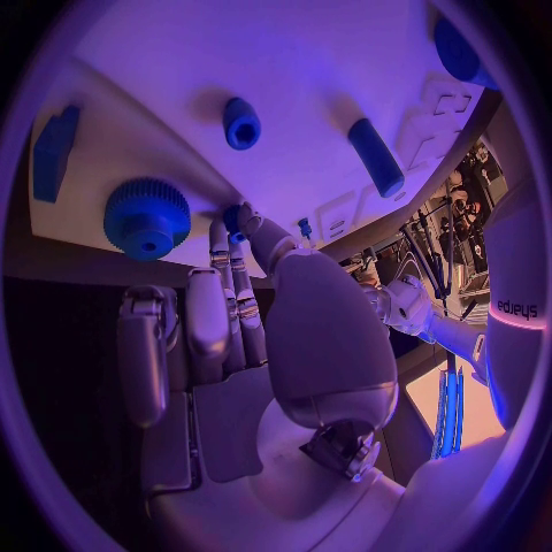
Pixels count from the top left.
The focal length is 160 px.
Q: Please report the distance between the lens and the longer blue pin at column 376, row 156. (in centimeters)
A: Roughly 6.2 centimeters.
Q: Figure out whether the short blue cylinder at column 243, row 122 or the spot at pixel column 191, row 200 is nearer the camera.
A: The short blue cylinder at column 243, row 122 is nearer.
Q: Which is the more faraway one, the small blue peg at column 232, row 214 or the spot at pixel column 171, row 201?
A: I'd go with the small blue peg at column 232, row 214.
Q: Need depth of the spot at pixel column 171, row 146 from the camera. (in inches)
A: Maybe 2.3 inches.
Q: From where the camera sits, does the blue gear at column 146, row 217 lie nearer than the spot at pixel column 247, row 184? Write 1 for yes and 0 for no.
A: 1
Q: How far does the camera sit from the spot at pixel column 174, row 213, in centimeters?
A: 8.2 centimeters.
